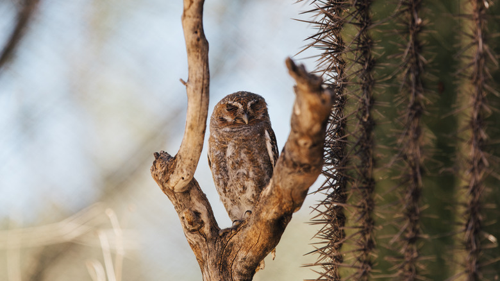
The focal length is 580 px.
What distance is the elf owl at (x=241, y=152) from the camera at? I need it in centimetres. 55.0 centimetres
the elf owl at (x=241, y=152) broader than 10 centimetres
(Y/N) N
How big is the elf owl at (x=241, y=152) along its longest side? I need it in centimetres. 12.5 centimetres
